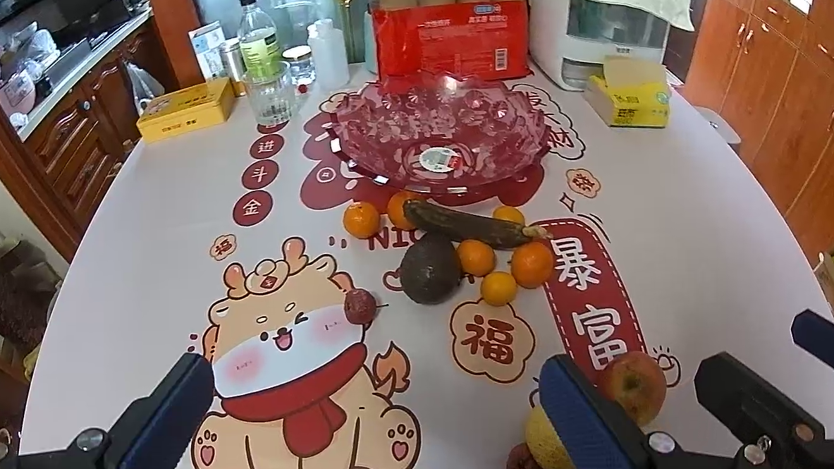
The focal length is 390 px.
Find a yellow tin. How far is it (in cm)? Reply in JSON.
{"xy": [187, 111], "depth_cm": 60.9}
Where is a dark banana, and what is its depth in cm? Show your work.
Position in the image: (466, 222)
Opposite edges: (404, 212), (528, 242)
Size in the image = sqrt((528 - 404)^2 + (242 - 212)^2) = 128 px
Actual size: about 12.6 cm
Distance from the camera = focal length * actual size / size in the image = 390 * 12.6 / 128 = 38.4 cm
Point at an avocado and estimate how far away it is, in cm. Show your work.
Position in the image: (427, 268)
Opposite edges: (418, 240), (441, 302)
Size in the image = sqrt((441 - 418)^2 + (302 - 240)^2) = 66 px
Actual size: about 6.1 cm
Distance from the camera = focal length * actual size / size in the image = 390 * 6.1 / 66 = 36.0 cm
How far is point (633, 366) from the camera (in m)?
0.25
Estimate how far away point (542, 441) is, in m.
0.23
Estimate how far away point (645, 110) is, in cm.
49.8
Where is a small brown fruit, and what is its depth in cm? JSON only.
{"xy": [520, 465], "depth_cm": 24.8}
